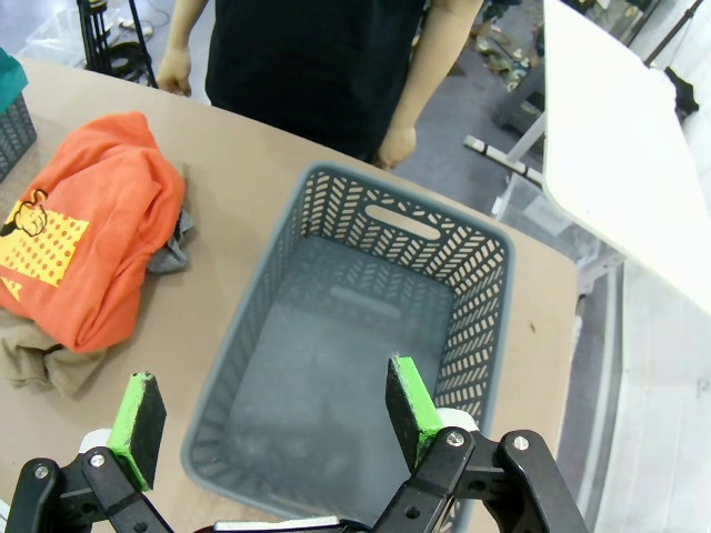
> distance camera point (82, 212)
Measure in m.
approx. 0.332 m
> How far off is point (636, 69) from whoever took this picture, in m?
approx. 1.077 m
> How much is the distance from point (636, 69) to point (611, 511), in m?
approx. 1.666 m
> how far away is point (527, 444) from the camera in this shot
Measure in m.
approx. 0.092 m
